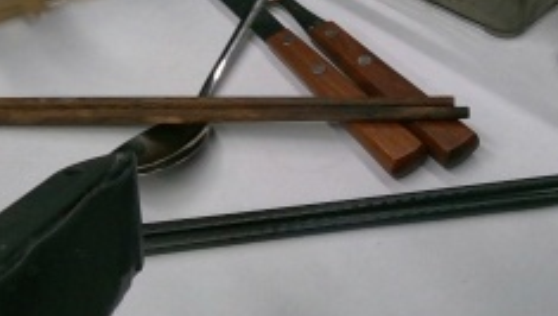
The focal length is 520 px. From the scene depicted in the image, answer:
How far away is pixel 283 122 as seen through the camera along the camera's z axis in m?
0.214

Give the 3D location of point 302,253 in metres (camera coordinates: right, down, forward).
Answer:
(0.008, 0.031, 0.174)

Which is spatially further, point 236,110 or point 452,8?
point 452,8

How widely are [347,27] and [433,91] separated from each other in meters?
0.062

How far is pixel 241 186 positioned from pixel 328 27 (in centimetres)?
8.8

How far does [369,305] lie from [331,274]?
16 mm

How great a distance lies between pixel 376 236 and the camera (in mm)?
171

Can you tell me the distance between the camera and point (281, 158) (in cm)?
20.2

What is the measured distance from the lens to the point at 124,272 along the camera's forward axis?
0.275 feet

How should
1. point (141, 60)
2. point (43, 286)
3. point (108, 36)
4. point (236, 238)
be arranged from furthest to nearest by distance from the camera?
1. point (108, 36)
2. point (141, 60)
3. point (236, 238)
4. point (43, 286)

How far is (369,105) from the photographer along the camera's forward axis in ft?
0.628

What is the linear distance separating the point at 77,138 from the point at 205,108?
63mm

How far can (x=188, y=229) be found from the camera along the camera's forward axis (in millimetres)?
185

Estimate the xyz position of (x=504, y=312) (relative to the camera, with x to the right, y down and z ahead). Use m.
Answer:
(0.066, 0.045, 0.146)

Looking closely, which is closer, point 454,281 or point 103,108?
point 454,281

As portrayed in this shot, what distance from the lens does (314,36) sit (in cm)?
23.6

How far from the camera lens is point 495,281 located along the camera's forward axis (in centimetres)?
15.3

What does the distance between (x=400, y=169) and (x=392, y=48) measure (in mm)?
74

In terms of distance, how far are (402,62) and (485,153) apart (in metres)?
0.061

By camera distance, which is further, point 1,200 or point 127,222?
point 1,200

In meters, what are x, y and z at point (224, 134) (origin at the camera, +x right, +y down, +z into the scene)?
(-0.022, -0.010, 0.218)

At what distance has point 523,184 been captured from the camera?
0.168 m

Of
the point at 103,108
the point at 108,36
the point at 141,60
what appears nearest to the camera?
the point at 103,108
